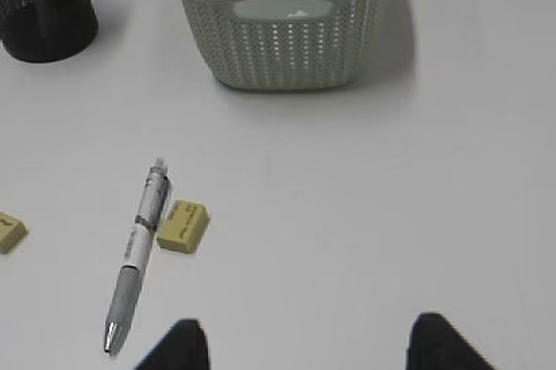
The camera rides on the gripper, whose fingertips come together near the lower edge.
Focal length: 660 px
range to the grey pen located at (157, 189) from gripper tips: 33 centimetres.
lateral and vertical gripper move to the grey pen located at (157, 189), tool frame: Left 9 centimetres, down 8 centimetres.
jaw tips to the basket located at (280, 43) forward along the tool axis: 36 centimetres.
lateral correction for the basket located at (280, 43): Left.
